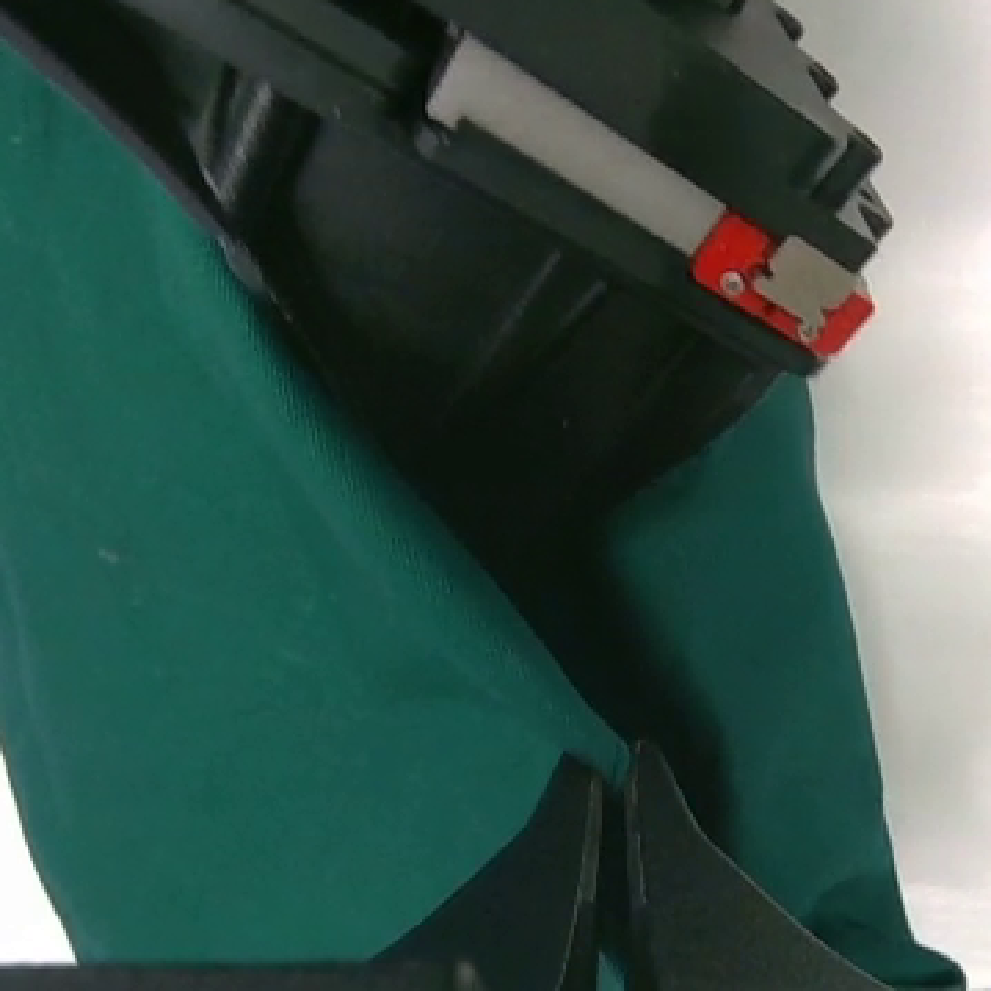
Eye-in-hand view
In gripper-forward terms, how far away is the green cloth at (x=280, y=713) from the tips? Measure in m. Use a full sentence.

Along the gripper's pointing direction, the green cloth at (x=280, y=713) lies ahead of the fingertips by 0.038 m.

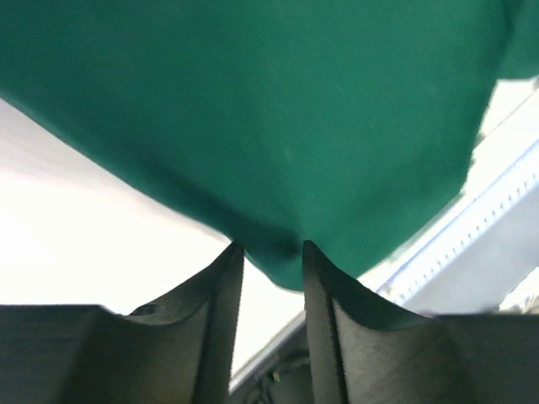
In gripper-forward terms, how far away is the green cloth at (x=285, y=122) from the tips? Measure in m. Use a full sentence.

Along the gripper's pointing direction, the green cloth at (x=285, y=122) lies ahead of the fingertips by 0.037 m.

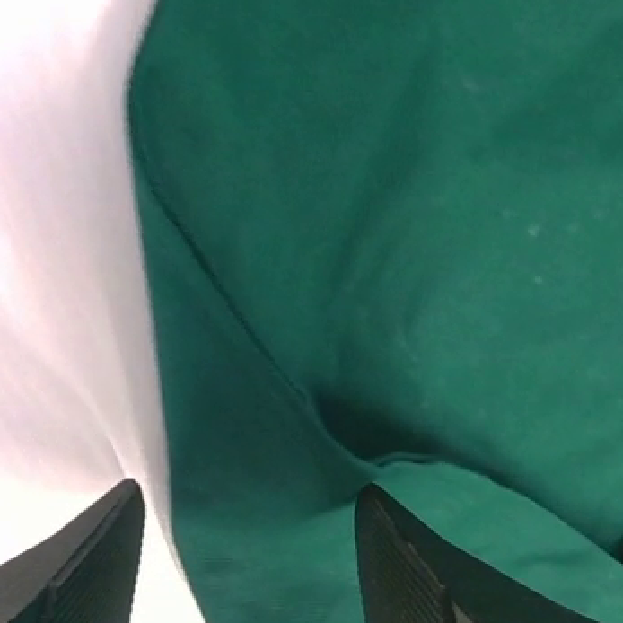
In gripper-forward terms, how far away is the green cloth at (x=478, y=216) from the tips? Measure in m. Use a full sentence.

Along the gripper's pointing direction, the green cloth at (x=478, y=216) lies ahead of the fingertips by 0.035 m.

